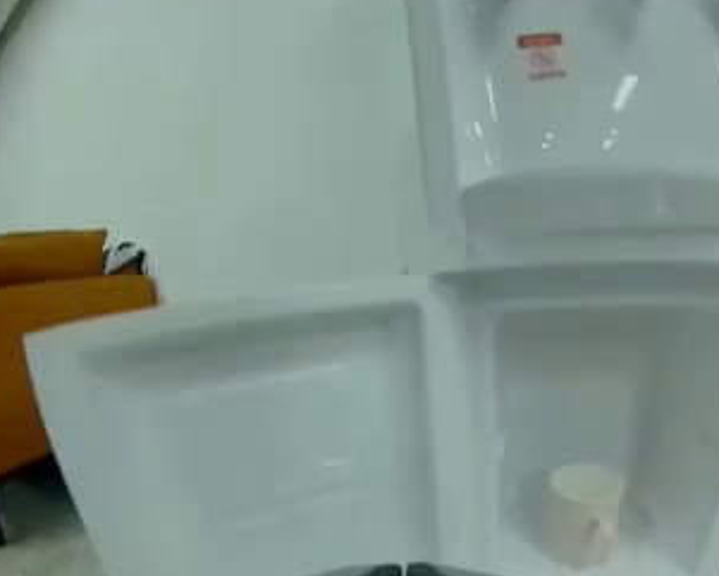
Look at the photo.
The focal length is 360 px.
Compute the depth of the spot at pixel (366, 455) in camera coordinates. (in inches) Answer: 11.2 inches
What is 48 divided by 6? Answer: 48 divided by 6 is 8.
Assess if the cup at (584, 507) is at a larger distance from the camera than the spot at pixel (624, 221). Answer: yes
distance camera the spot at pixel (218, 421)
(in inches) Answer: 9.9 inches
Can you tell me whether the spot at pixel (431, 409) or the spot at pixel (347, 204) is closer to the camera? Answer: the spot at pixel (431, 409)
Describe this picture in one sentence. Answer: A white appliance that looks like a water dispenser has its lower door open, showing a pale pink mug inside, with part of an orange seat off to the left.
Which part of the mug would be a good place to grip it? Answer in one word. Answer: Handle
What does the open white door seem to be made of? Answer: Smooth white plastic
